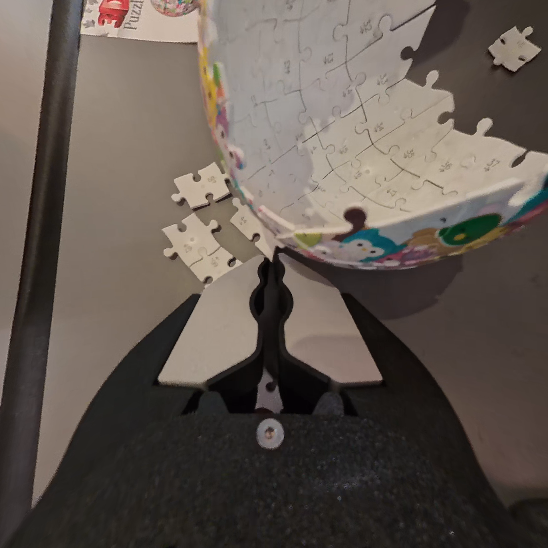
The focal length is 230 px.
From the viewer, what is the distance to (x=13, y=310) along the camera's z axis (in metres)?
0.144

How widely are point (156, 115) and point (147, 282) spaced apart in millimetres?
121

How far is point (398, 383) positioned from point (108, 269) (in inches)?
6.58

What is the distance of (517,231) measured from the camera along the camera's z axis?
14.9 cm

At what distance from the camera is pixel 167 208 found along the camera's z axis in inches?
6.04

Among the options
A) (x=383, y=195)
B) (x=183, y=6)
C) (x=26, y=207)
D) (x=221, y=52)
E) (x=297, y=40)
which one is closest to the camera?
(x=221, y=52)

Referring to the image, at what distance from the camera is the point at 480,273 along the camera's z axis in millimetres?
145

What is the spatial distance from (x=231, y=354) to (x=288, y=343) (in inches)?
0.71

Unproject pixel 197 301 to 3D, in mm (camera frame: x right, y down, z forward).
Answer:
(-30, 11, 91)

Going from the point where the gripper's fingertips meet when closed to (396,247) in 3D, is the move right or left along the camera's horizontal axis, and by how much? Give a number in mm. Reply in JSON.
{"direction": "right", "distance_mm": 33}

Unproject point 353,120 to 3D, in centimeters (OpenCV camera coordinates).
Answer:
(4.2, -8.0, 12.0)

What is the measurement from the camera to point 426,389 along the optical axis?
0.061m

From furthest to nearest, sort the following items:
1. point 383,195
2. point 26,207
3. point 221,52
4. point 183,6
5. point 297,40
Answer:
point 183,6, point 26,207, point 383,195, point 297,40, point 221,52

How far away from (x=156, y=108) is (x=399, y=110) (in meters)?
0.160

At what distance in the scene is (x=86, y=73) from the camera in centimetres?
17.0

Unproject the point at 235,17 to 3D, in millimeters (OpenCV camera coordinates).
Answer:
(-10, -70, 62)

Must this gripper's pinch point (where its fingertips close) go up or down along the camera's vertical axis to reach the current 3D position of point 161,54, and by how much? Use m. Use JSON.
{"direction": "up", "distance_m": 0.155}

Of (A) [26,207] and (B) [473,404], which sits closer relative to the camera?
(B) [473,404]

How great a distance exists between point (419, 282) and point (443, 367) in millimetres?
51

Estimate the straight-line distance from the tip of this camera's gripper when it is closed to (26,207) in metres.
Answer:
0.169

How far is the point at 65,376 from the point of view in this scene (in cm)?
13.7

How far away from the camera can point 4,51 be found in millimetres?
173

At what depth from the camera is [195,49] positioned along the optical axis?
173 millimetres

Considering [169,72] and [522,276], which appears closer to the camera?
[522,276]

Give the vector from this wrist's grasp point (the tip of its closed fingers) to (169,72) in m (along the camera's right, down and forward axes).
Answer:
(-0.075, -0.139, 0.026)

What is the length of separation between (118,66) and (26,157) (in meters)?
0.093

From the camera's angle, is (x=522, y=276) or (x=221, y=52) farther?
(x=522, y=276)
